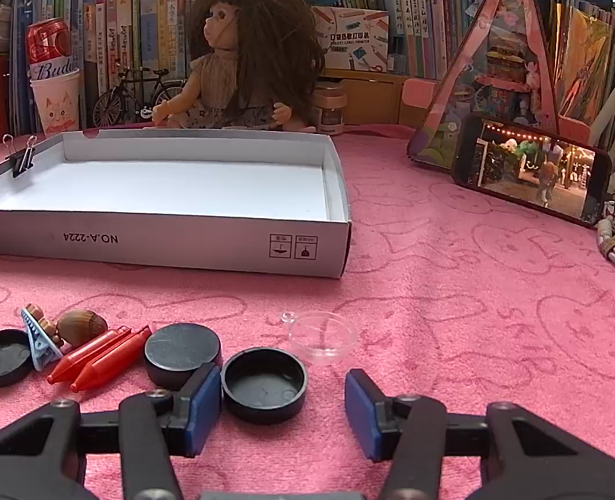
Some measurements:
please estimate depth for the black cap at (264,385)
The black cap at (264,385) has a depth from the camera of 16.5cm.
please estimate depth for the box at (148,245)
The box at (148,245) has a depth from the camera of 23.9cm.
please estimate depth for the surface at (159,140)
The surface at (159,140) has a depth from the camera of 43.2cm.
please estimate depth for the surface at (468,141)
The surface at (468,141) has a depth from the camera of 42.7cm.
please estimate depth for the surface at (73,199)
The surface at (73,199) has a depth from the camera of 32.9cm.
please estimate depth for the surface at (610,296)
The surface at (610,296) has a depth from the camera of 25.5cm.
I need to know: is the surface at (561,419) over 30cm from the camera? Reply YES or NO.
NO
